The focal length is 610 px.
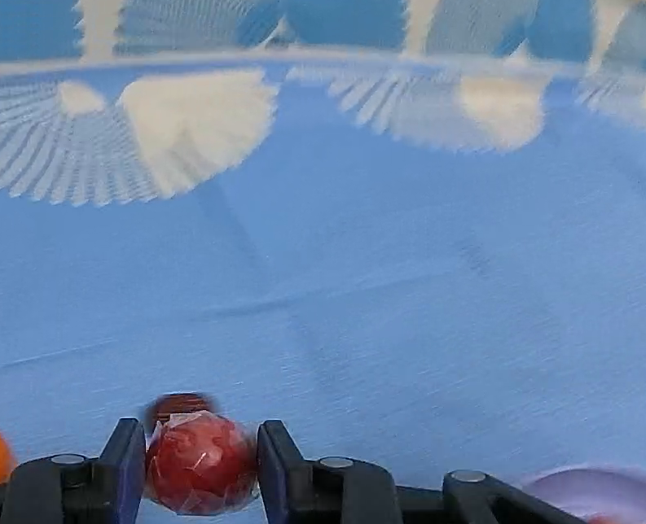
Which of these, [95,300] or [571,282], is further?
[571,282]

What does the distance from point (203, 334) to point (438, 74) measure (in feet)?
1.243

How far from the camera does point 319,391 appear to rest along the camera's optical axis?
30.6cm

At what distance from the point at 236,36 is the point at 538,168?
0.277 meters

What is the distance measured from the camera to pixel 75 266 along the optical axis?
33.3cm

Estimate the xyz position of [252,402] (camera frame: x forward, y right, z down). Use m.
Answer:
(0.294, -0.034, 0.070)

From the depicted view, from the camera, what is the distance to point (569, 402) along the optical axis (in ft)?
1.069

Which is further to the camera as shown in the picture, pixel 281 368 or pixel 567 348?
pixel 567 348

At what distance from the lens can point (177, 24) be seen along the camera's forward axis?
1.485 feet

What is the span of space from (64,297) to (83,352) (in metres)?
0.040

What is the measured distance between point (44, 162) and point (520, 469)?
0.360m

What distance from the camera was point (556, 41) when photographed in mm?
648

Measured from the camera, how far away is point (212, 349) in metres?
0.311

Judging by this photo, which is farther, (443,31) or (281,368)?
(443,31)

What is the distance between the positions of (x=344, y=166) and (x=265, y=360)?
18.2 cm

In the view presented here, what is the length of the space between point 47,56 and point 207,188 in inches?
6.83

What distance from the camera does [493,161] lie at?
1.596 feet

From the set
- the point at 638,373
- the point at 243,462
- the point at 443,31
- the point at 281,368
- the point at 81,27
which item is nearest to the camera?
the point at 243,462

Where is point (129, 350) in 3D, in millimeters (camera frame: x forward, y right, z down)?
(300, -100, 46)

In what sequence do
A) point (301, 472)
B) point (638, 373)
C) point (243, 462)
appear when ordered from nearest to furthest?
1. point (301, 472)
2. point (243, 462)
3. point (638, 373)

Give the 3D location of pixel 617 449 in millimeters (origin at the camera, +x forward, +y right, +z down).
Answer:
(307, 173, 102)

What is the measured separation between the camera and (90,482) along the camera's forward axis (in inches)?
3.92

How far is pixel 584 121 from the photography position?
577 millimetres
